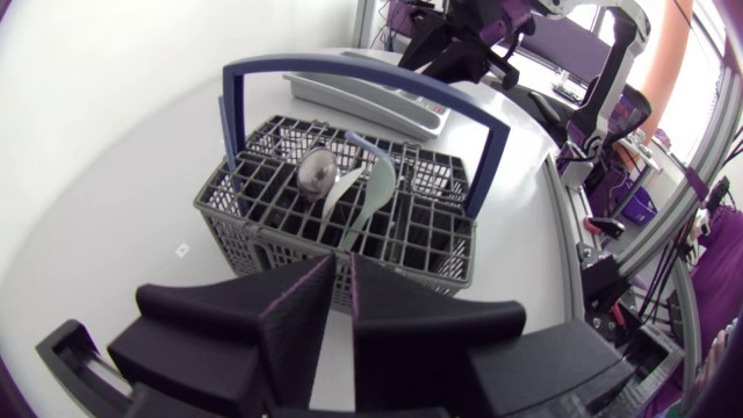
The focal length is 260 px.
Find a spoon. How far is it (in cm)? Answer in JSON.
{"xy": [316, 174], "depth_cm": 19.6}
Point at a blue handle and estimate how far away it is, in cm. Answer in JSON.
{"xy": [372, 79], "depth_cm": 15.3}
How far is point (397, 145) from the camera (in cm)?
26.8
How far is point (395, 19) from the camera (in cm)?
127.5
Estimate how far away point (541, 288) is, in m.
0.288
